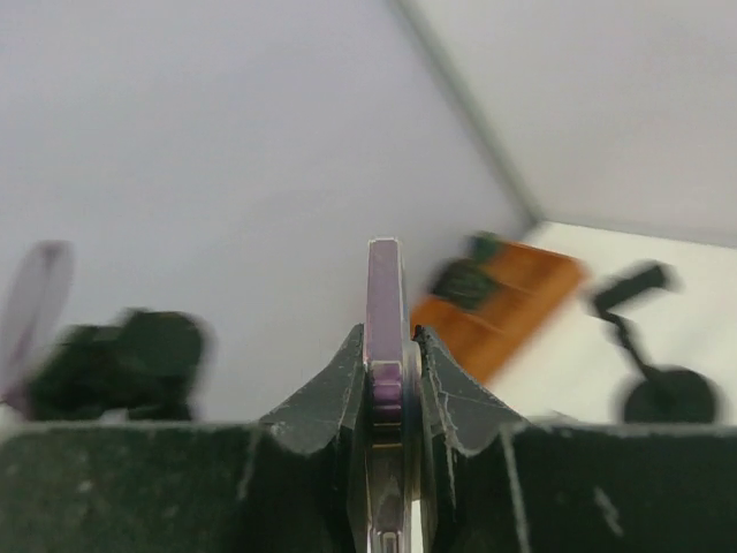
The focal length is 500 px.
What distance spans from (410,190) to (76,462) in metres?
0.92

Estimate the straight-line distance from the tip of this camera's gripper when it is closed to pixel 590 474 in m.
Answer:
0.12

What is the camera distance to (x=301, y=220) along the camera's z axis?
87.6 cm

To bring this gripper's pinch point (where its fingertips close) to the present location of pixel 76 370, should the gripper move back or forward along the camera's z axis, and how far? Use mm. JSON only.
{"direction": "forward", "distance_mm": 209}

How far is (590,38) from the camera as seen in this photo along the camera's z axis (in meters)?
0.61

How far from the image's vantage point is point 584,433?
33 millimetres

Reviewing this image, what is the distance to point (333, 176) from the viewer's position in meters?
0.88

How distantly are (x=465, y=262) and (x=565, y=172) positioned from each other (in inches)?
9.39

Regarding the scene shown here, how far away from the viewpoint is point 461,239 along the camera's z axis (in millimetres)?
994

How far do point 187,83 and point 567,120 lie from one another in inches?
23.09

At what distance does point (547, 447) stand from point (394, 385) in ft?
0.25

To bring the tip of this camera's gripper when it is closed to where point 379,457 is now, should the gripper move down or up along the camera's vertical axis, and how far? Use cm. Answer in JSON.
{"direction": "down", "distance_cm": 2.2}

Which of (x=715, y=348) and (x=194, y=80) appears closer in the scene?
(x=715, y=348)

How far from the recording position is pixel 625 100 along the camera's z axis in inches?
25.01

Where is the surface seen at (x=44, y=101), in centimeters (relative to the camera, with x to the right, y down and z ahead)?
(-45.0, -24.3, 71.8)

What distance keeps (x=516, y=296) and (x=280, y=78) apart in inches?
21.03

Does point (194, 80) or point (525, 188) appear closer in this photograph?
point (194, 80)

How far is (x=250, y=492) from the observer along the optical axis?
0.120ft

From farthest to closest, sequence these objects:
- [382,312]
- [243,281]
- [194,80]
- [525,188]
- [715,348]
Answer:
[525,188] → [243,281] → [194,80] → [715,348] → [382,312]

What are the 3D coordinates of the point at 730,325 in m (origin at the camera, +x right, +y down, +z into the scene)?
(0.431, 0.058, 0.561)

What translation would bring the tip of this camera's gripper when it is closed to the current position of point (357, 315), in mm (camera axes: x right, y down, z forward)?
(-27, 56, 799)

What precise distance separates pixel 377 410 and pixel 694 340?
0.62 m

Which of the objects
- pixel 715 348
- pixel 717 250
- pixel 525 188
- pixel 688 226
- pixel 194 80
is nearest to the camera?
pixel 715 348

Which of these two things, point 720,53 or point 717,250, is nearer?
point 720,53

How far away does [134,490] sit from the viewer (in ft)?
0.11

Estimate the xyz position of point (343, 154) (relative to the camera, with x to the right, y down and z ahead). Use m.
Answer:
(-0.042, -0.213, 0.878)

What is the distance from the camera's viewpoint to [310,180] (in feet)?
2.84
